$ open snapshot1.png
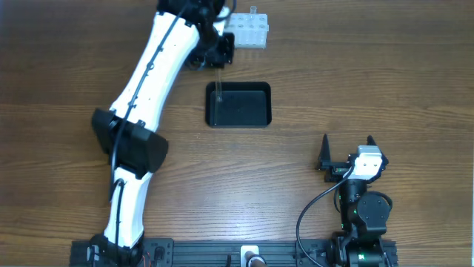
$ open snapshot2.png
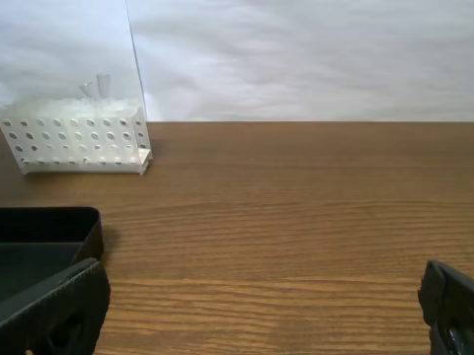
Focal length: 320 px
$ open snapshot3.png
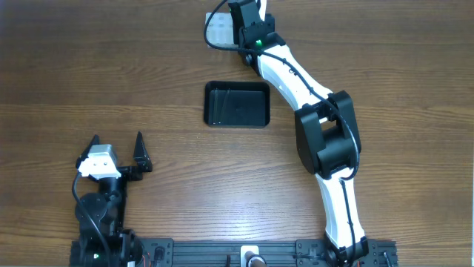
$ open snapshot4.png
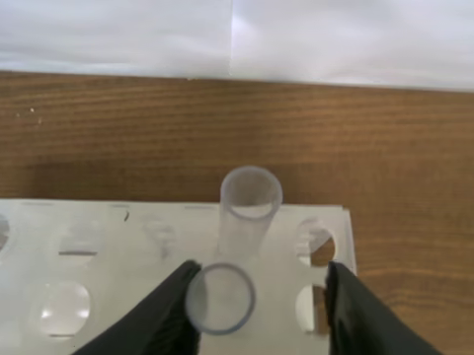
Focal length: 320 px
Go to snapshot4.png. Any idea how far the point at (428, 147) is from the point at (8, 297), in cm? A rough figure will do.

I get 28 cm.

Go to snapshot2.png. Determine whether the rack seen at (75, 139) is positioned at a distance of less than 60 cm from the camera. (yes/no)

yes

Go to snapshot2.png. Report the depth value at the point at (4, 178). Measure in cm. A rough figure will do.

It's 49 cm away.

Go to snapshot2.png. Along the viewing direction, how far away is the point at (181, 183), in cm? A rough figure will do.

Around 46 cm.

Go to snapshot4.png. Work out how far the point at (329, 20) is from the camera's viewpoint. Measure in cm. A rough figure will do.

About 22 cm from the camera.

